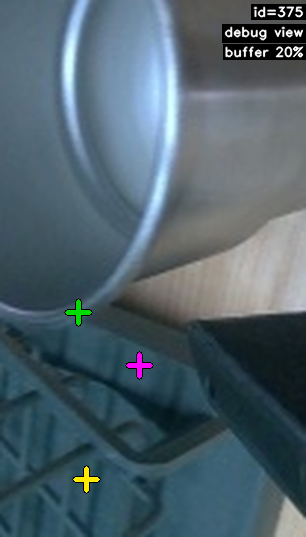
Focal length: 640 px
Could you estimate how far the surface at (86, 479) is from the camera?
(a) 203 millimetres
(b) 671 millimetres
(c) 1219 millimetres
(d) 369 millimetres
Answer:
a
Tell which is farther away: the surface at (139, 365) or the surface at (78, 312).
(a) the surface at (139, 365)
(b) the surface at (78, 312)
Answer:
a
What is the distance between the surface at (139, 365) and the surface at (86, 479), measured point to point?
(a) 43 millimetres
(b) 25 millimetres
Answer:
a
